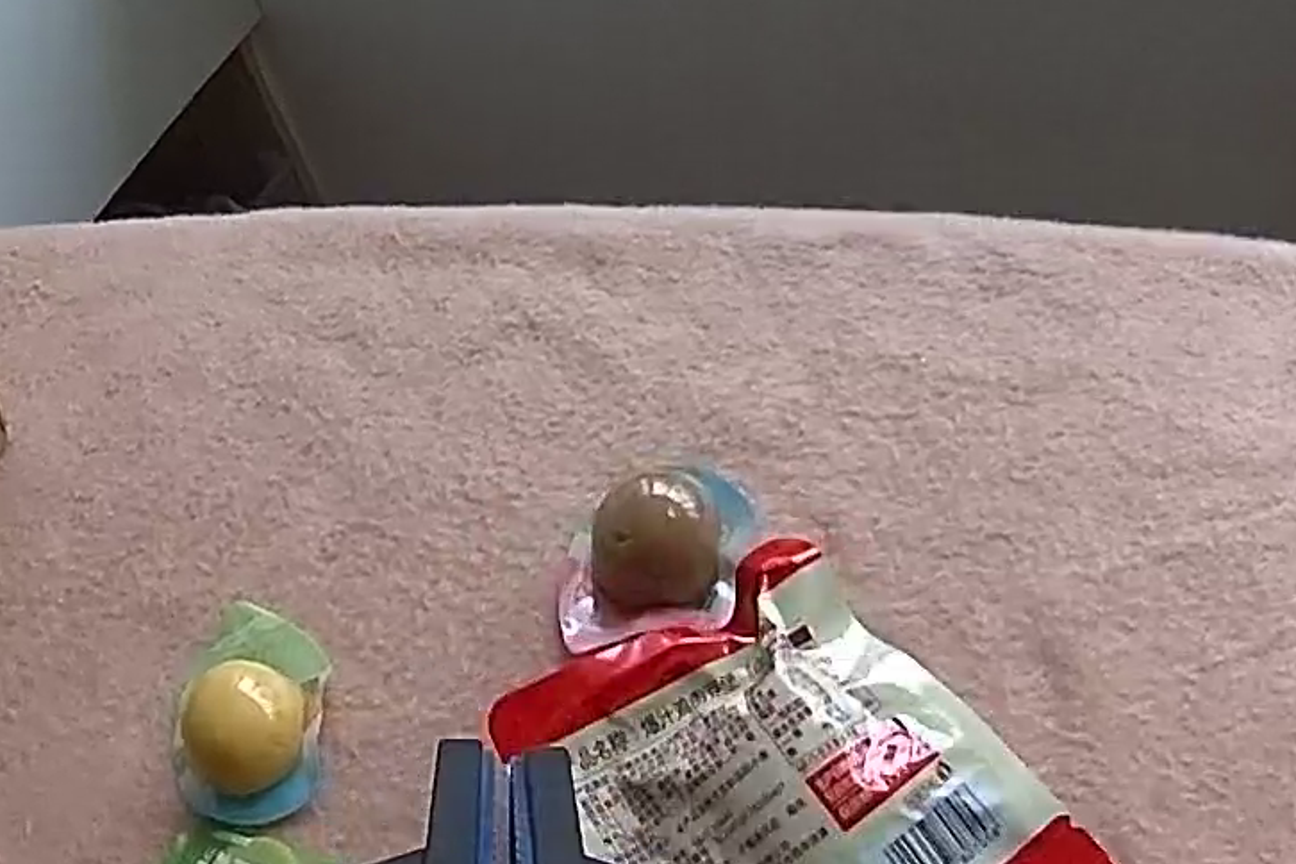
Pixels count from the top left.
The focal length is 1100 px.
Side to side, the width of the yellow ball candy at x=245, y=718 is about 2.5cm.
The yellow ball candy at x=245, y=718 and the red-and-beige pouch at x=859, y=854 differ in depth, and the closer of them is the red-and-beige pouch.
